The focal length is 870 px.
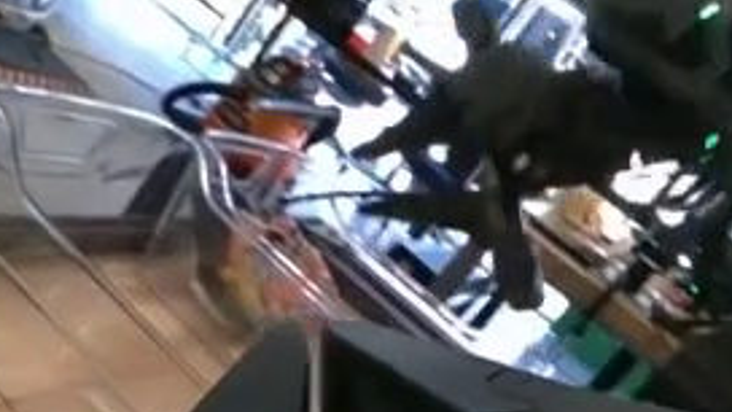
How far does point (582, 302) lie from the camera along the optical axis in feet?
6.899

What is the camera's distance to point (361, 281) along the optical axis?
2.657 feet

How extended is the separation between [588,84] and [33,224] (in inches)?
12.50

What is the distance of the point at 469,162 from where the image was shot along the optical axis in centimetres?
52.4

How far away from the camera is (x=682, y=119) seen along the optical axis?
0.480 meters

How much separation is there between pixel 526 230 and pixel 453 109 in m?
0.084

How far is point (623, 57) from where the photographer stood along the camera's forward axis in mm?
449

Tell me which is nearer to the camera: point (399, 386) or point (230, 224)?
point (399, 386)

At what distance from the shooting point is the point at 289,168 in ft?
2.321

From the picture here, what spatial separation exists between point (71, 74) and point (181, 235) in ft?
11.205

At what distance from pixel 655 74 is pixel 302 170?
0.330m

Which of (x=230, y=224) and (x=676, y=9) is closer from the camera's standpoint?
(x=676, y=9)

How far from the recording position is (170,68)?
416.3cm

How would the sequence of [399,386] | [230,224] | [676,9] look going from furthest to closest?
[230,224] → [676,9] → [399,386]

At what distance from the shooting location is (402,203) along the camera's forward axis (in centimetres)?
52.9

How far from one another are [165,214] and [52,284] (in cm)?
13.0

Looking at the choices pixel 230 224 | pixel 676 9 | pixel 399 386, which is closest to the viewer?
pixel 399 386

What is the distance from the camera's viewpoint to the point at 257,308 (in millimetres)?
581

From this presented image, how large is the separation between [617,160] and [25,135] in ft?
1.026

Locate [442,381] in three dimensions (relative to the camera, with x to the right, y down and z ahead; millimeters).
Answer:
(7, 16, 80)

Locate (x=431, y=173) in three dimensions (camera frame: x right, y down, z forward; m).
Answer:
(0.040, -0.021, 0.575)

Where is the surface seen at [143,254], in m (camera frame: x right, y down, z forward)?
(-0.159, 0.035, 0.604)
